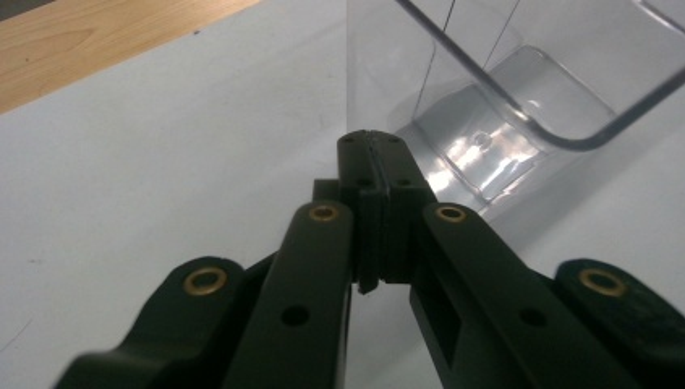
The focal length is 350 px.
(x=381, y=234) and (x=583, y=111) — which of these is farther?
(x=583, y=111)

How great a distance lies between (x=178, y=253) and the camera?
5.83 inches

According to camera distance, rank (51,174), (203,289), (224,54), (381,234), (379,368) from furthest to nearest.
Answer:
(224,54) > (51,174) > (379,368) > (381,234) > (203,289)

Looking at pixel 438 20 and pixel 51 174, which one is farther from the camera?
pixel 438 20

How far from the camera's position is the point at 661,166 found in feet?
0.535

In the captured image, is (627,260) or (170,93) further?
(170,93)

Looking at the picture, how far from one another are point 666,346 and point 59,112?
23.5cm

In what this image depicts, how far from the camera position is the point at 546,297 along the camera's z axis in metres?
0.058

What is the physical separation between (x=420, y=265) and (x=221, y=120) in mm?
129

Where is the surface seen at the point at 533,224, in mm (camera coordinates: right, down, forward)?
(84, 13, 153)

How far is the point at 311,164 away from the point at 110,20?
17.1 cm

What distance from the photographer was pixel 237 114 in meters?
0.174

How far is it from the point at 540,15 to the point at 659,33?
6.6 centimetres

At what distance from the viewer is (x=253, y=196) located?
0.517 feet

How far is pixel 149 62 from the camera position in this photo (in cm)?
18.6

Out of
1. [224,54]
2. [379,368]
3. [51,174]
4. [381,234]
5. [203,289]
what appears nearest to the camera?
[203,289]

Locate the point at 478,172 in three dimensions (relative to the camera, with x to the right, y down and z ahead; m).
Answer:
(0.064, -0.010, 0.164)

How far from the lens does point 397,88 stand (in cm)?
18.2

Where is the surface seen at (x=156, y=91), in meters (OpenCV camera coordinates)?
(-0.095, -0.053, 0.179)

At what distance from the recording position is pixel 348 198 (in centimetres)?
9.1

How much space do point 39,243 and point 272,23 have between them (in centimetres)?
15.5

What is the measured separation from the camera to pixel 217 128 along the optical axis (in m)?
0.171

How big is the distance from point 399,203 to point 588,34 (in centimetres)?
18.6
